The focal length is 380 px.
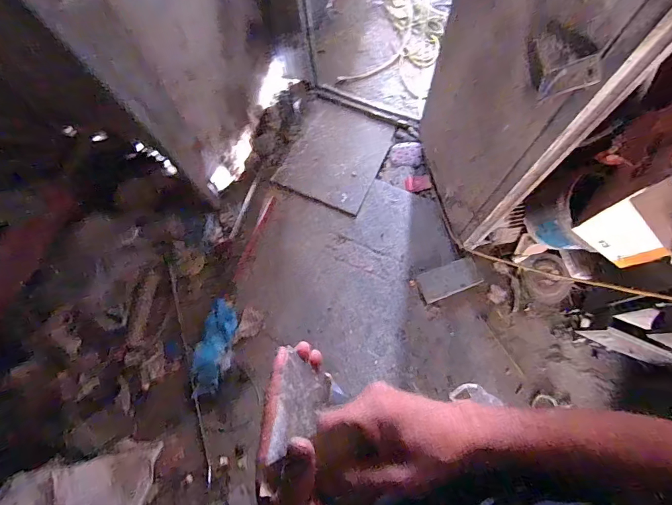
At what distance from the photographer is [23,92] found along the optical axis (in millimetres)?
877

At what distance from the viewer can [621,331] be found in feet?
3.910

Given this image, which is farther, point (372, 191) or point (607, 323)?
point (372, 191)

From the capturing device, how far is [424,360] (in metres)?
1.461

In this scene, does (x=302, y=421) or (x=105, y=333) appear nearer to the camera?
(x=302, y=421)

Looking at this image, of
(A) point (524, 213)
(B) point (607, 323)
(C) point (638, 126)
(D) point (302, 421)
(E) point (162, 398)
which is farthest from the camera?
(E) point (162, 398)

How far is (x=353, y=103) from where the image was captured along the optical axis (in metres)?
1.792

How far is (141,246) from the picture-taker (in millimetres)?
1483

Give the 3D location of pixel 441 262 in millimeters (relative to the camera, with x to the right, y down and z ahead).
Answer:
(429, 39, 1527)

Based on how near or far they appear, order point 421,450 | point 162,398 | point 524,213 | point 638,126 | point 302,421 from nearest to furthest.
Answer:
1. point 421,450
2. point 302,421
3. point 638,126
4. point 524,213
5. point 162,398

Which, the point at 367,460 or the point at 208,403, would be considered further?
the point at 208,403

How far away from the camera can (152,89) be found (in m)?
1.106

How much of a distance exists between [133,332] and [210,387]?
38.2 centimetres

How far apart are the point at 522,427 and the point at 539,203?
115.1cm

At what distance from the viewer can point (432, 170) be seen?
1628mm

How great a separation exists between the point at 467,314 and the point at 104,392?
143.0cm

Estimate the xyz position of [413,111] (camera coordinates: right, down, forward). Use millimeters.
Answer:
(358, -653, 1743)

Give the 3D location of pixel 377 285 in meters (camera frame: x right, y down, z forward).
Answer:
(0.168, 0.134, 1.546)

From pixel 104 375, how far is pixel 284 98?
1397 millimetres

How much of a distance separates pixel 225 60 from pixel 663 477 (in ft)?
4.961

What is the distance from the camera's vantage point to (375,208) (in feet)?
5.382

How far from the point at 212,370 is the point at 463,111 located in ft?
4.252

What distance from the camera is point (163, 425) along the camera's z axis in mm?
1499
